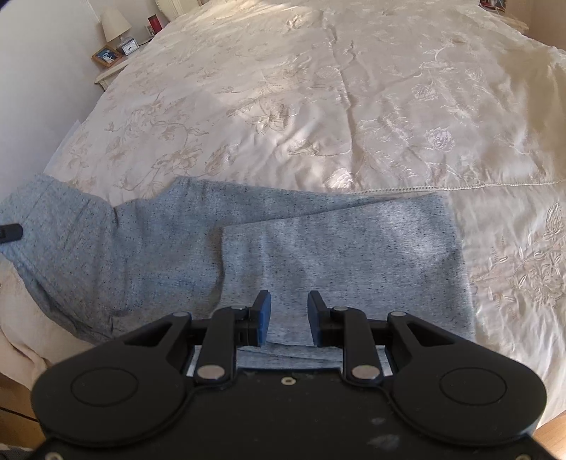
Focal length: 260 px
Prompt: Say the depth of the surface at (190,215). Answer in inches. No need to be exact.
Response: 13in or so.

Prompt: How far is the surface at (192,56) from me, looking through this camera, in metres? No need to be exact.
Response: I'd estimate 0.67m.

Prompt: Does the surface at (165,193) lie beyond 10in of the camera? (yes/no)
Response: yes

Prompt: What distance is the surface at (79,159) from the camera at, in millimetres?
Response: Roughly 486mm from the viewpoint.

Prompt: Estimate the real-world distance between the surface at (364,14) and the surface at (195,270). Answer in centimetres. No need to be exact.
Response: Around 95cm.

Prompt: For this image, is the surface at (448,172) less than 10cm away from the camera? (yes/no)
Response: no

